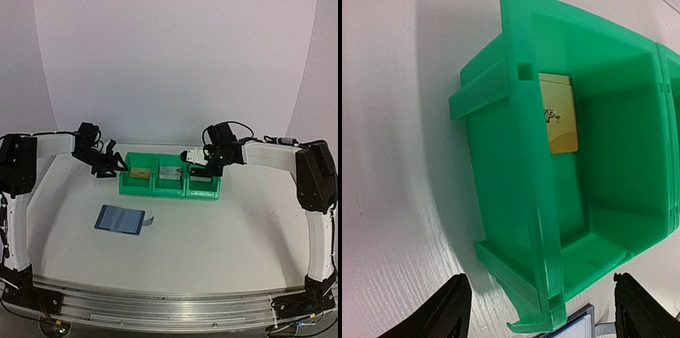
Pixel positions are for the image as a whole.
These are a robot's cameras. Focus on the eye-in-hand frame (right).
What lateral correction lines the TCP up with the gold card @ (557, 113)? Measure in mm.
right by 12mm
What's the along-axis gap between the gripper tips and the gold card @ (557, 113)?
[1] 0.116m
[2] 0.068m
1
